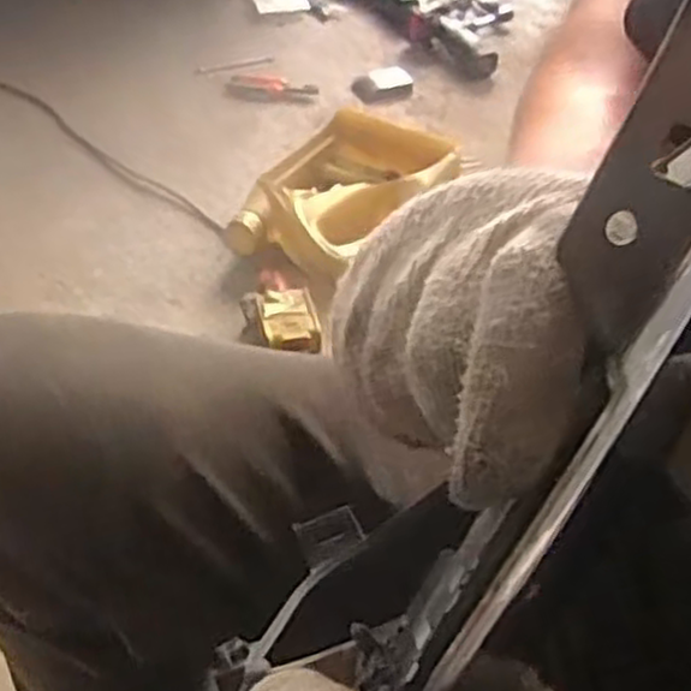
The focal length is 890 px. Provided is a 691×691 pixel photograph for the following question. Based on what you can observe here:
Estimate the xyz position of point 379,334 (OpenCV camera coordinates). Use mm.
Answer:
(8, -3, 230)

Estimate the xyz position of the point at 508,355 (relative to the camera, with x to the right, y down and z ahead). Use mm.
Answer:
(33, 2, 184)

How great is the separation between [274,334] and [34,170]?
1.756 feet

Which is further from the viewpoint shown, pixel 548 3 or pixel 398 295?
pixel 548 3

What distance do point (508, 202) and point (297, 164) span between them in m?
1.051

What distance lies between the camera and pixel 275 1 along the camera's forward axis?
1.695 meters

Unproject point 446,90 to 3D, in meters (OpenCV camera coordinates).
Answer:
(0.167, -0.427, 1.498)

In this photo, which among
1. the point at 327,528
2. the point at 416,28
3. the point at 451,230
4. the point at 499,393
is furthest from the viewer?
the point at 416,28

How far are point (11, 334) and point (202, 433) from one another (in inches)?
3.41

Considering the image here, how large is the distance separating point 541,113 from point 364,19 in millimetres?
1429

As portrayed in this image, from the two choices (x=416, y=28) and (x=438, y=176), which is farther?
(x=416, y=28)

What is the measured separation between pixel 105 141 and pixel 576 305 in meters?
1.285

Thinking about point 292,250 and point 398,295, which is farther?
point 292,250

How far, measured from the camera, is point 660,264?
0.186m

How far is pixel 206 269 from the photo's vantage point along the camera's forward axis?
3.685 ft

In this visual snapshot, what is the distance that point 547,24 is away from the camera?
67.53 inches

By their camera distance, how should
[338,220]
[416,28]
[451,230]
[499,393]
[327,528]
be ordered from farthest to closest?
1. [416,28]
2. [338,220]
3. [327,528]
4. [451,230]
5. [499,393]

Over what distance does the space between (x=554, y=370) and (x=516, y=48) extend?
5.023 feet

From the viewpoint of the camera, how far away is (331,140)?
1.267m

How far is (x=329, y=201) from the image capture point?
1108 mm

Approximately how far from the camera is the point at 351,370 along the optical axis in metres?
0.246

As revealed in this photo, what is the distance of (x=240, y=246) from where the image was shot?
1133mm

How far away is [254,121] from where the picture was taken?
1431 millimetres
